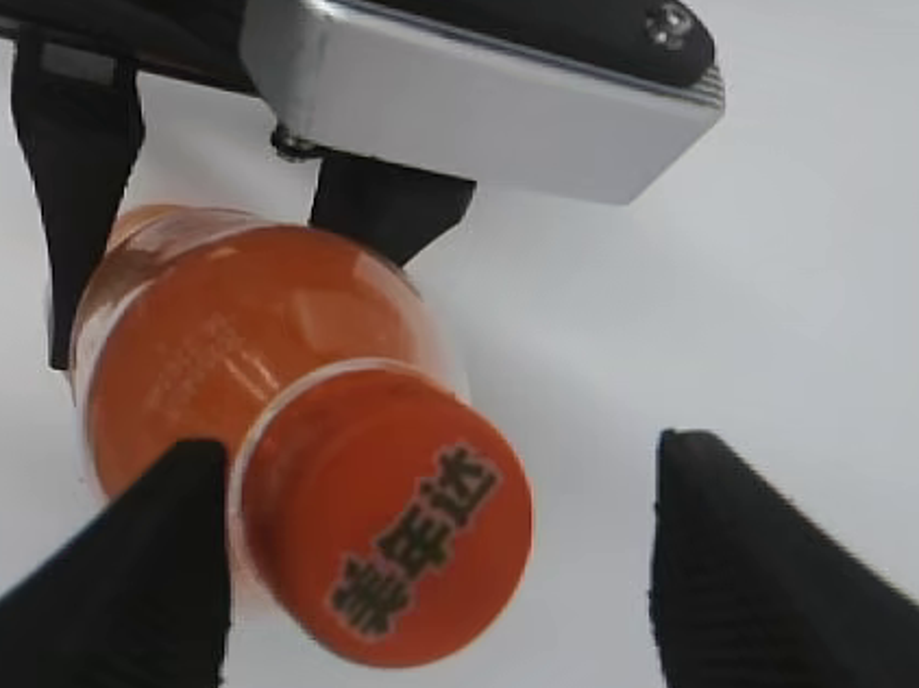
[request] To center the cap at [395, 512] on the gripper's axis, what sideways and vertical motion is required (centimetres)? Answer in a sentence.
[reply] I'd say 0.6 cm to the left and 0.8 cm up.
